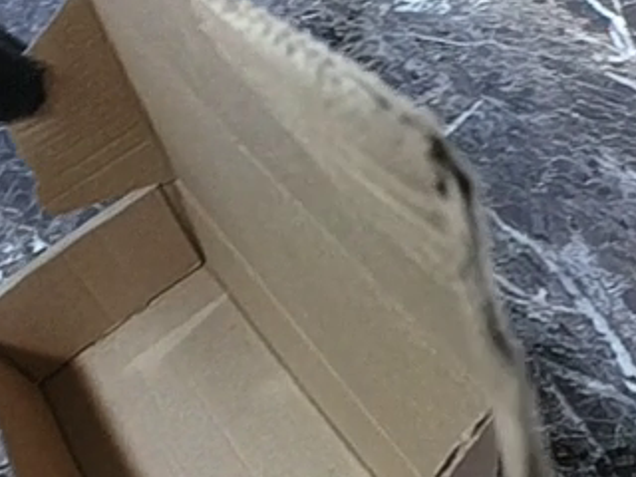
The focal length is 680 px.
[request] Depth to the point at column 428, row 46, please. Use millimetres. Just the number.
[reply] 341
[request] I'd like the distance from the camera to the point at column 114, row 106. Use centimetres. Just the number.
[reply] 20.7
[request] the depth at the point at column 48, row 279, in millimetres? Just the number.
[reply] 247
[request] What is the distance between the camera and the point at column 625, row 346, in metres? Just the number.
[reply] 0.224
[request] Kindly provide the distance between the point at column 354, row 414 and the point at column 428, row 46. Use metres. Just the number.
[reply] 0.212
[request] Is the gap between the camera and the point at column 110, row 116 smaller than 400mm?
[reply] Yes.
